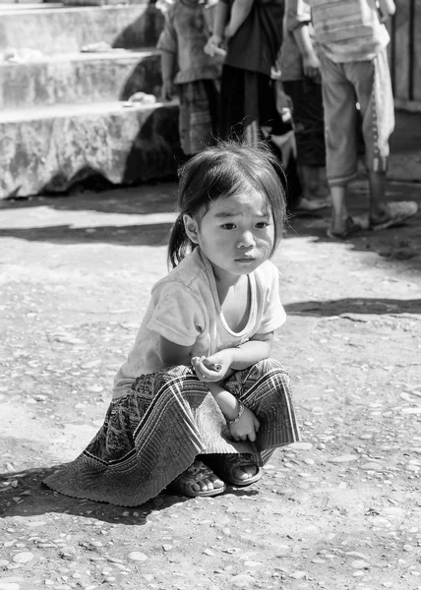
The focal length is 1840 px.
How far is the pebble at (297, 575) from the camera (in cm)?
451.0
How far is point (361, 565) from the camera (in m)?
4.59
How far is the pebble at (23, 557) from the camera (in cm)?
466.6
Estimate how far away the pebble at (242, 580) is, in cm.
447.0
